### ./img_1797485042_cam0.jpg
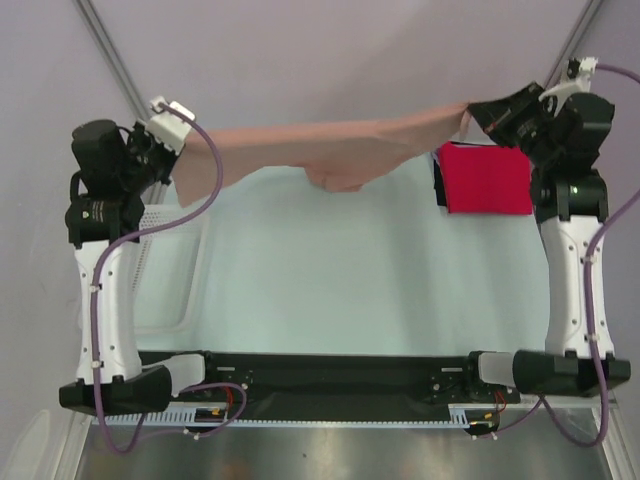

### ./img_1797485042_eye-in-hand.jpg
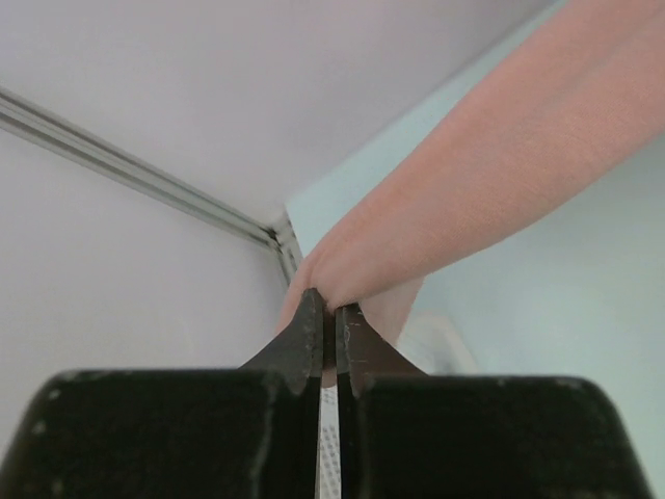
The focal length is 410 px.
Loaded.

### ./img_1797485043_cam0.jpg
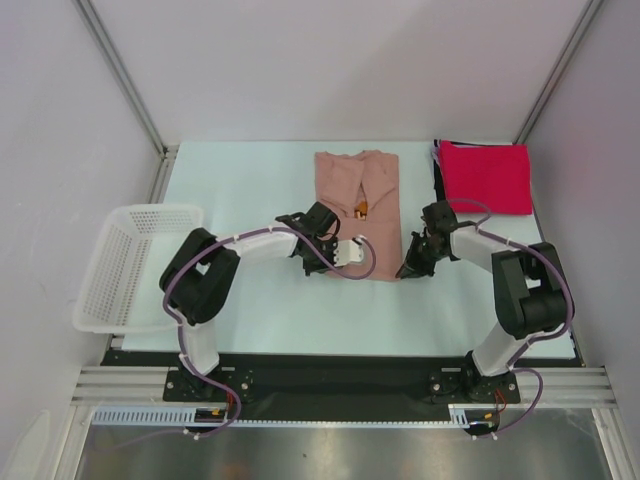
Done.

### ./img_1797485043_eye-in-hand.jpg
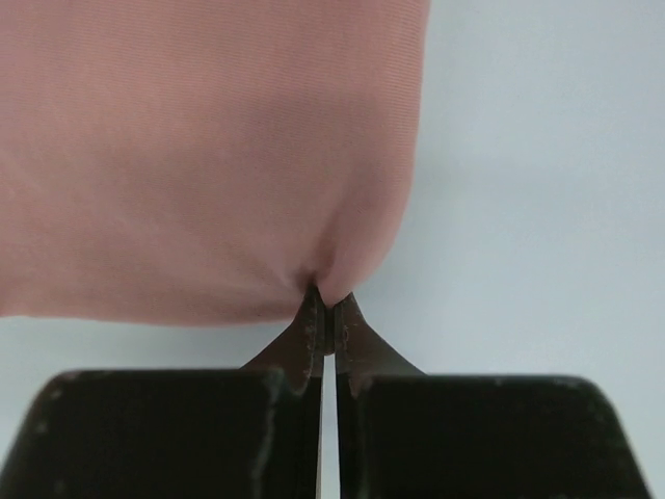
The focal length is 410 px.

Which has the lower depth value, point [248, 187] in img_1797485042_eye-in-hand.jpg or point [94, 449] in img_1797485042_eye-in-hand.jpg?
Point [94, 449] in img_1797485042_eye-in-hand.jpg.
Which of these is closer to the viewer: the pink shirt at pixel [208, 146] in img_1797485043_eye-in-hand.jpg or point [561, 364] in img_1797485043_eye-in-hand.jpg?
The pink shirt at pixel [208, 146] in img_1797485043_eye-in-hand.jpg.
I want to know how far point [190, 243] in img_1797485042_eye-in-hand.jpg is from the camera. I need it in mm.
576 millimeters.
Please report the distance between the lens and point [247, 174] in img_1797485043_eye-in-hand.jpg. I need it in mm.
129 millimeters.
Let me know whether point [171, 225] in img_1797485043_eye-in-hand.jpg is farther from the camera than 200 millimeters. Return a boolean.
False
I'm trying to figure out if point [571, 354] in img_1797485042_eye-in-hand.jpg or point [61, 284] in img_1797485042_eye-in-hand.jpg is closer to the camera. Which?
Point [61, 284] in img_1797485042_eye-in-hand.jpg.
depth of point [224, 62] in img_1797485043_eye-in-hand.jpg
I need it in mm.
116 millimeters.
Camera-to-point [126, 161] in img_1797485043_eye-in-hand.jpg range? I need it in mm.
128 millimeters.
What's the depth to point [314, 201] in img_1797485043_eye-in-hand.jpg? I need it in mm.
131 millimeters.
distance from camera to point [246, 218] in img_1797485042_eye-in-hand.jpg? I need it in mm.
724 millimeters.
